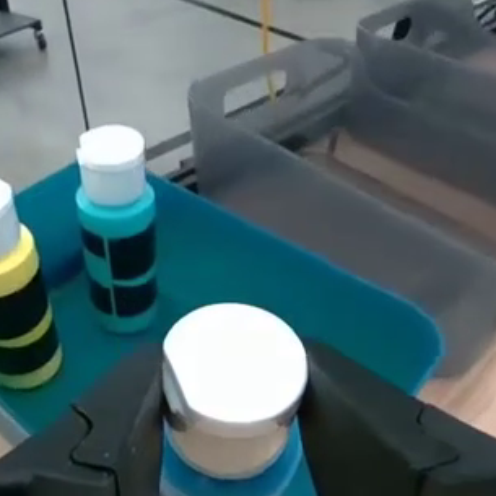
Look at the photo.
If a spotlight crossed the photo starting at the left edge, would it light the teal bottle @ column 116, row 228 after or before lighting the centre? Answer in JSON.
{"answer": "before"}
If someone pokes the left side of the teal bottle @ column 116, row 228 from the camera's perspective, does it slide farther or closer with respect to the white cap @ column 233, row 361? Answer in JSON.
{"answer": "closer"}
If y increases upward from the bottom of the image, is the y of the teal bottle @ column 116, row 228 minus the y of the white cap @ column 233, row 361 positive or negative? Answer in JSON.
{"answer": "positive"}
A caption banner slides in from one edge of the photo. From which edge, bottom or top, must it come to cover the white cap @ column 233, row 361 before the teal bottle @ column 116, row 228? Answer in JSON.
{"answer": "bottom"}
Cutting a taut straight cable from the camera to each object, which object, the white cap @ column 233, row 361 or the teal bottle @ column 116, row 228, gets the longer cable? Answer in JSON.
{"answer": "the teal bottle"}
